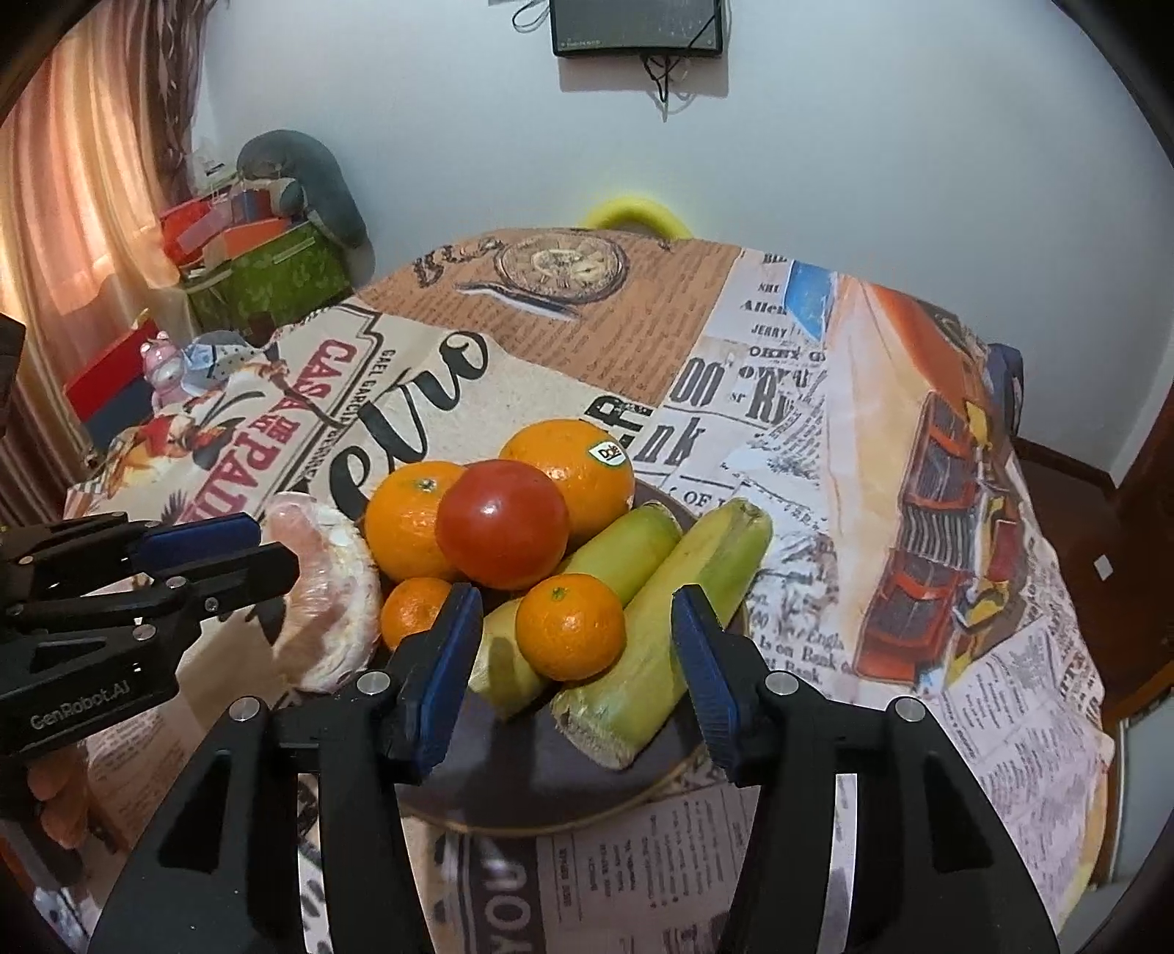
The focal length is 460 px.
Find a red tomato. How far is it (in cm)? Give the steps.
Position in the image: (503, 521)
Edge pixels: (453, 483), (556, 565)
Size in pixels = √((556 − 453)² + (565 − 483)²) = 132 px
Physical size ≈ 4.6 cm
Depth = focal length × physical size / size in pixels = 460 × 4.6 / 132 = 16.0 cm
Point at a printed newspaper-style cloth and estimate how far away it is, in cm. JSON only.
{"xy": [829, 398], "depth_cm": 28.2}
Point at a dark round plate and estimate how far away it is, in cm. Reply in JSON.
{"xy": [507, 780], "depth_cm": 13.2}
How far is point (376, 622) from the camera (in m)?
0.165
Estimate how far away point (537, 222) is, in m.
1.097
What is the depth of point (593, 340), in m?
0.355
